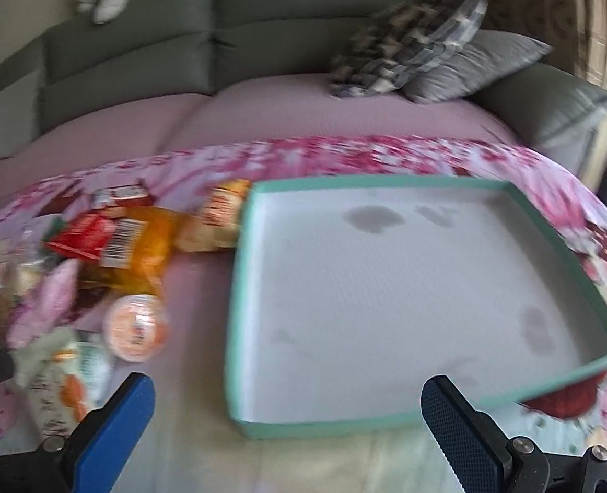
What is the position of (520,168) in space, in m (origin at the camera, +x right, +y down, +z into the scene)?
(0.338, -0.131, 0.408)

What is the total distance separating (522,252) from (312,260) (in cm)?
20.9

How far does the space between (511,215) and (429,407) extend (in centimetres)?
29.4

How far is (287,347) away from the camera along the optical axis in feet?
0.664

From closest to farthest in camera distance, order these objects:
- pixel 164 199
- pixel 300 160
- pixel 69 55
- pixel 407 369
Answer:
pixel 407 369, pixel 164 199, pixel 300 160, pixel 69 55

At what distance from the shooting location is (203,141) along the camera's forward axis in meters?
0.530

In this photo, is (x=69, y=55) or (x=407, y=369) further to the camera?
(x=69, y=55)

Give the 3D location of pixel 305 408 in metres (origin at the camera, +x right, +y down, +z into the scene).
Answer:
(0.002, 0.093, 0.170)

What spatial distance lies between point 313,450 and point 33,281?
0.937 ft

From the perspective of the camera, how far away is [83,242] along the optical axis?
0.234m

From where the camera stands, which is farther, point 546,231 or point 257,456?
point 546,231

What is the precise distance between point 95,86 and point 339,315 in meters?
1.233

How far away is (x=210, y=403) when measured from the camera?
0.174 m

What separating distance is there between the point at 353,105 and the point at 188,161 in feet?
1.080

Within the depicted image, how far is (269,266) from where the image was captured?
0.857 feet

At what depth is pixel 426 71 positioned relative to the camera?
57.2cm

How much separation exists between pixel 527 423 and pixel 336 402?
13.1 centimetres

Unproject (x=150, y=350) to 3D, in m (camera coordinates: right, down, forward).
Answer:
(-0.110, 0.073, 0.203)

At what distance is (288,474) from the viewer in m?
0.139

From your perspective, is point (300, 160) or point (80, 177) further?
point (80, 177)

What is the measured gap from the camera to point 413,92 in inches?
23.38

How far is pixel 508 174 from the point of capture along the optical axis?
1.295 ft

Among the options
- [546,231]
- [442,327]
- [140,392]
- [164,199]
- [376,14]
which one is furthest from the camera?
[376,14]
